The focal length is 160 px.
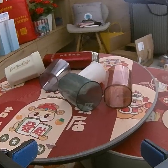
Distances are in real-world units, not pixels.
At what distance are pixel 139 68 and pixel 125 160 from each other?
12.95 inches

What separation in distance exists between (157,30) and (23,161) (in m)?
1.802

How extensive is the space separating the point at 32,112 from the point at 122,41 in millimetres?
1455

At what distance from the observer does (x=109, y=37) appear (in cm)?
179.7

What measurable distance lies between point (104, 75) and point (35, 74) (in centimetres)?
23.8

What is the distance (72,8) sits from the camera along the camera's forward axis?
1755mm

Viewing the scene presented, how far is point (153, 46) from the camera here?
1654 mm

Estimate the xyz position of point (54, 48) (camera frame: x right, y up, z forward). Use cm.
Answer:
(-31.2, 37.9, 164.0)

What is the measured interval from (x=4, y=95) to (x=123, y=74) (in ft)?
1.201

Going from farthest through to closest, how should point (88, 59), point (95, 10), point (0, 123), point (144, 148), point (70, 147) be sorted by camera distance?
point (95, 10)
point (88, 59)
point (0, 123)
point (70, 147)
point (144, 148)

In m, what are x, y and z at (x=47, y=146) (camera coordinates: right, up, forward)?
(-0.066, -0.110, 0.262)

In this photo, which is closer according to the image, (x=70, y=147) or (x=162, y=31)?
(x=70, y=147)

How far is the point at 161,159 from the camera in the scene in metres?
0.087

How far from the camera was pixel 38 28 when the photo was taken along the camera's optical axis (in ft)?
4.293

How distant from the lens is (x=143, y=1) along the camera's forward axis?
1.442 meters

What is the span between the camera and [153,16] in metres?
1.478

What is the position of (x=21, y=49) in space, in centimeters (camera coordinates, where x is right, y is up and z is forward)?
(-47.1, 26.7, 111.4)

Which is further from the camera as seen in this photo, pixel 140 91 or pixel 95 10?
pixel 95 10

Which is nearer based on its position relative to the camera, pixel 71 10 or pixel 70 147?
pixel 70 147

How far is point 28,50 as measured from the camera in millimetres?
1198

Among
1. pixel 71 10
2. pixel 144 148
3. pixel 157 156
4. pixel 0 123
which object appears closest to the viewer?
pixel 157 156

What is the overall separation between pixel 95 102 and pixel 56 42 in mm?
1430

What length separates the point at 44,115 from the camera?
1.136 ft
